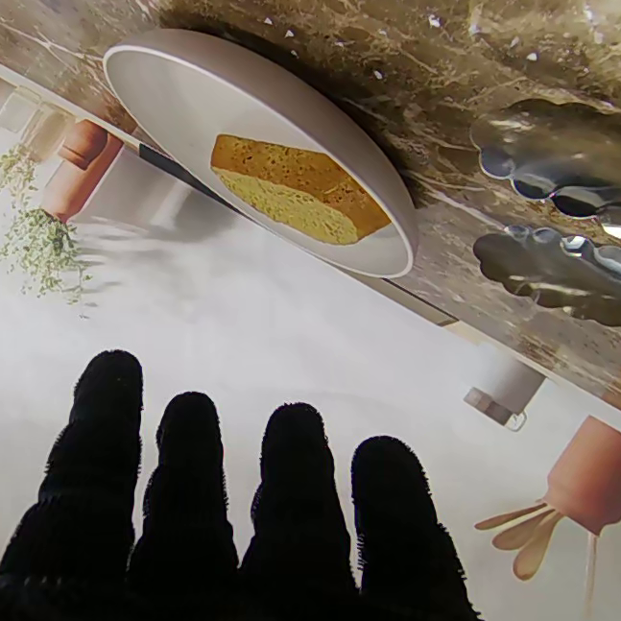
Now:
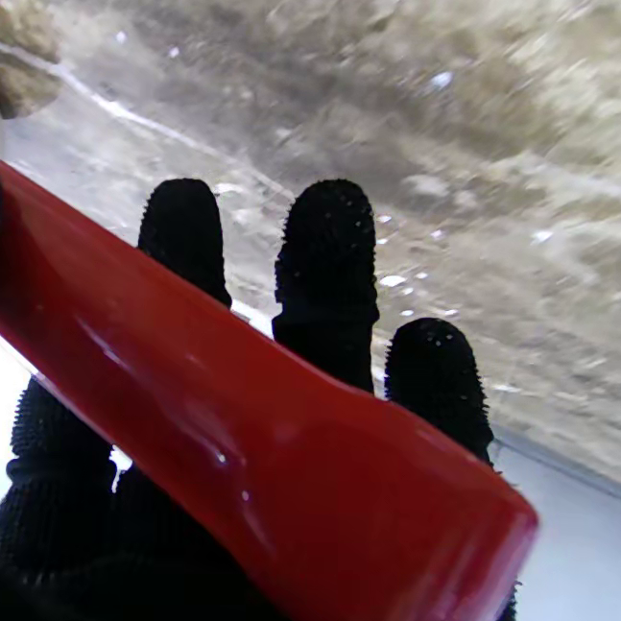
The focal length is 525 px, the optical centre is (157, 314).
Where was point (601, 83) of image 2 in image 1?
out of view
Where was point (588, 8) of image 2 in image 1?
out of view
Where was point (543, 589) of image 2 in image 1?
out of view
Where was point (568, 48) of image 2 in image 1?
out of view
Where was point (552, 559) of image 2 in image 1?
out of view
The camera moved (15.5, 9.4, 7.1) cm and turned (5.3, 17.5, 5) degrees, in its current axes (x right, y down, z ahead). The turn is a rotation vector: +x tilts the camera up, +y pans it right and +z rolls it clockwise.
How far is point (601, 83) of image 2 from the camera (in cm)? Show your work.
Match in image 1: out of view, so can't triangulate
Depth: about 13.3 cm
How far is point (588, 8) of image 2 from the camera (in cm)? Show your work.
Match in image 1: out of view, so can't triangulate
Depth: about 11.9 cm
